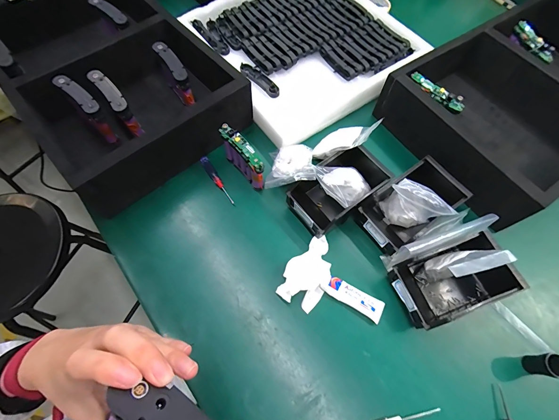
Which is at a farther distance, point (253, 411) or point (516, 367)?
point (516, 367)

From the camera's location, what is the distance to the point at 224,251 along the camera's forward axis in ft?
1.807

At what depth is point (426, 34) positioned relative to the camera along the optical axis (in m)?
1.113

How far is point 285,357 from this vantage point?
1.517 ft

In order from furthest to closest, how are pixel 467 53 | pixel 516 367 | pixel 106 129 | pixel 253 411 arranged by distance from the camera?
pixel 467 53
pixel 106 129
pixel 516 367
pixel 253 411

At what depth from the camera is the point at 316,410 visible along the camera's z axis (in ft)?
1.421

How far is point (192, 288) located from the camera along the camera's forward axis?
508 mm

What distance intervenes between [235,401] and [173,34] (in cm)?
71.0

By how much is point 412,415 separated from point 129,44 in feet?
2.918

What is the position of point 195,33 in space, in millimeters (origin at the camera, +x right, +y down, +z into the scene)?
(-207, -433, 721)

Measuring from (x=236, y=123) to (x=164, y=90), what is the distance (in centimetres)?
22.8

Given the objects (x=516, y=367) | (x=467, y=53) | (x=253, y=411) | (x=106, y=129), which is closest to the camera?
(x=253, y=411)

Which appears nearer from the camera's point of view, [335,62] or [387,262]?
[387,262]

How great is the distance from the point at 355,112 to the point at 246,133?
26.0 cm

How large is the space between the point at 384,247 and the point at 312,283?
150mm

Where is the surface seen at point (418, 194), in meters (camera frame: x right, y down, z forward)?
(0.227, -0.026, 0.478)

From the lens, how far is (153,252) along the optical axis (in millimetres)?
540

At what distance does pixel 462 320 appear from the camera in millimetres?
504

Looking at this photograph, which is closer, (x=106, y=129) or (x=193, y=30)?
(x=106, y=129)

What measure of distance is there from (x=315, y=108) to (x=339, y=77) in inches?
3.72

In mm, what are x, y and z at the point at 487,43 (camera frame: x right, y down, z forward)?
(463, -371, 653)

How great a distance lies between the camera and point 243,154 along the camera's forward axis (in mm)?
532

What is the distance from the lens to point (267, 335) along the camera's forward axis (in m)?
0.476
